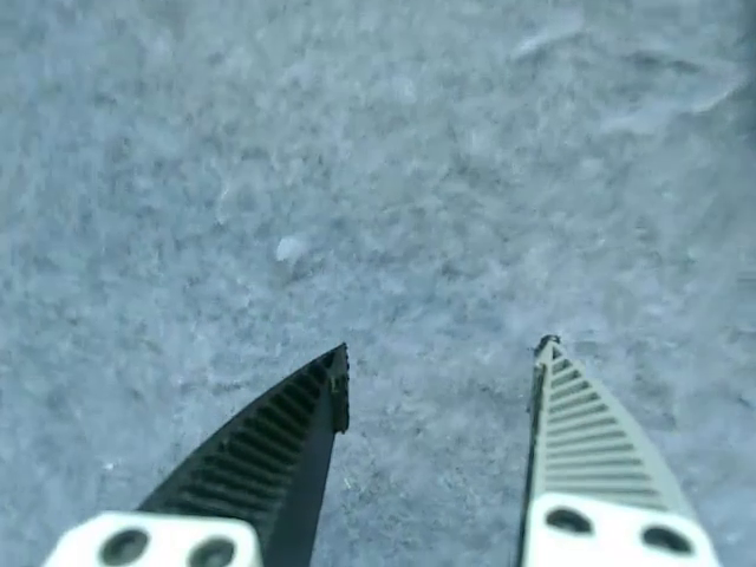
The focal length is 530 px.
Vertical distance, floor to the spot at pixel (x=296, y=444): 4.9 cm
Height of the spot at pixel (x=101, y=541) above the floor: 8.1 cm
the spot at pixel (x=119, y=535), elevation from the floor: 7.8 cm
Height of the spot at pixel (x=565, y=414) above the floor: 4.2 cm
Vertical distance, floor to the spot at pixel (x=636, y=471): 5.6 cm
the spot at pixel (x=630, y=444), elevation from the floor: 5.0 cm
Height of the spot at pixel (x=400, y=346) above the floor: 0.0 cm
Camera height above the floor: 14.2 cm
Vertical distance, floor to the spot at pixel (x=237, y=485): 6.3 cm
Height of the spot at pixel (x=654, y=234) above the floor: 0.0 cm
